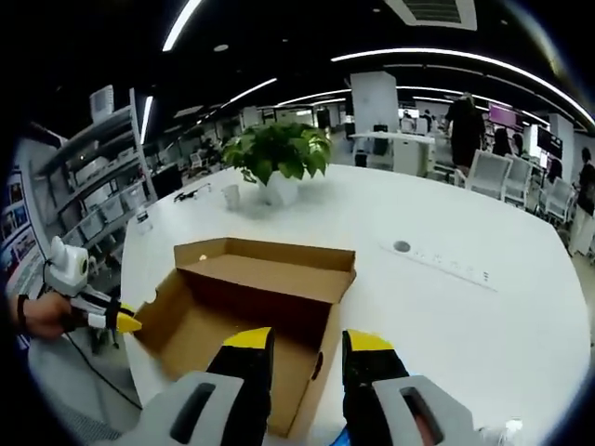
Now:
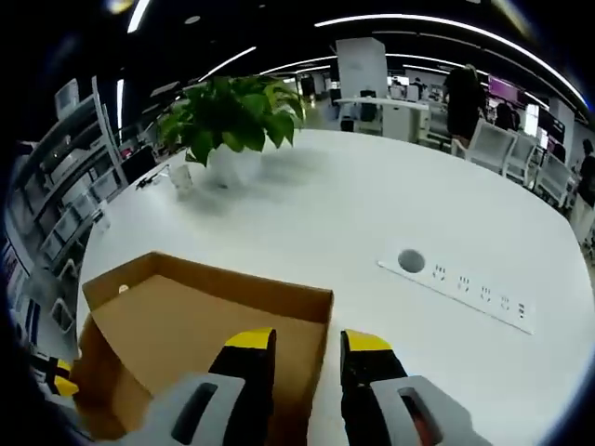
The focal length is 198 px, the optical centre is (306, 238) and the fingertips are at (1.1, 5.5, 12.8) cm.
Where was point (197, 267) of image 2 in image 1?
[261, 244]
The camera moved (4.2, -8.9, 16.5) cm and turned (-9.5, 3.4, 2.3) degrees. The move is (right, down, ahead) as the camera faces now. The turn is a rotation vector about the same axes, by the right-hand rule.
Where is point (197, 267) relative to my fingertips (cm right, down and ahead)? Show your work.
In image 1: (261, 244)
Lens distortion: too large to triangulate
Depth by eye: about 22.5 cm
Right of the camera: about -14.1 cm
Down from the camera: about 3.7 cm
Offset = (right, down, depth) - fingertips = (-14.1, 3.7, 22.5) - (1.1, 5.5, 12.8) = (-15.2, -1.8, 9.7) cm
If I closed now, would that point be between the fingertips? no
